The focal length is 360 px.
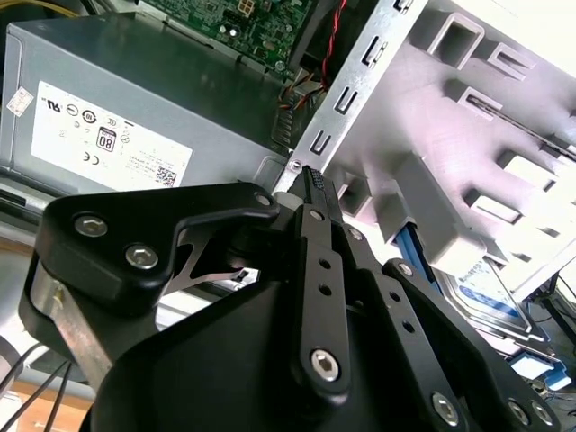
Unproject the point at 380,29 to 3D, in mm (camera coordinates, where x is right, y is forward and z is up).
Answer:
(36, 137, 72)

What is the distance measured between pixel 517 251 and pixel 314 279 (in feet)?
1.34

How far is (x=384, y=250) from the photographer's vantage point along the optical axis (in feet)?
1.32

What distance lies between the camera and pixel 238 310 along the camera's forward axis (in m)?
0.08

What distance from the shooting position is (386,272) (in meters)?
0.12

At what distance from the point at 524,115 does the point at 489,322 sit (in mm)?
188

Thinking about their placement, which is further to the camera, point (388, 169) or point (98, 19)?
point (388, 169)

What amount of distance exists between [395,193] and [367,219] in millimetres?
41

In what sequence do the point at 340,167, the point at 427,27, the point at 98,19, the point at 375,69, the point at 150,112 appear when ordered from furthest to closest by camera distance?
1. the point at 340,167
2. the point at 427,27
3. the point at 98,19
4. the point at 150,112
5. the point at 375,69

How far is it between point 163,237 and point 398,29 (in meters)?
0.12

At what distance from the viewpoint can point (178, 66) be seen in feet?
0.71

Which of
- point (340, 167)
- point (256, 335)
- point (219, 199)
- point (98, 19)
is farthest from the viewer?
point (340, 167)

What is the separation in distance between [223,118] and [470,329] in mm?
145

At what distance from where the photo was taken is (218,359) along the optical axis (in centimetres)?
6.3

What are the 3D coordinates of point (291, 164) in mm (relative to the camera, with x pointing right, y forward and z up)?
(2, 170, 24)

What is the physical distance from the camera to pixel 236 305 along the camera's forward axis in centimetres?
7.7

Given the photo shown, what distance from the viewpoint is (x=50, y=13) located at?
0.28 metres

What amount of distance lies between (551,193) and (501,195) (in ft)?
0.16

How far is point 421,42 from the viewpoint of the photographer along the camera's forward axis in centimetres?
27.2

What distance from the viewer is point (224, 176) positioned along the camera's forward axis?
0.19 meters

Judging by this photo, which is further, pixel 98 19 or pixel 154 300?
pixel 98 19

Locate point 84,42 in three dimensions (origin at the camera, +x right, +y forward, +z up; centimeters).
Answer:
(-10.1, 17.6, 8.5)

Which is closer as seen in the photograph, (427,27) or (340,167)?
(427,27)
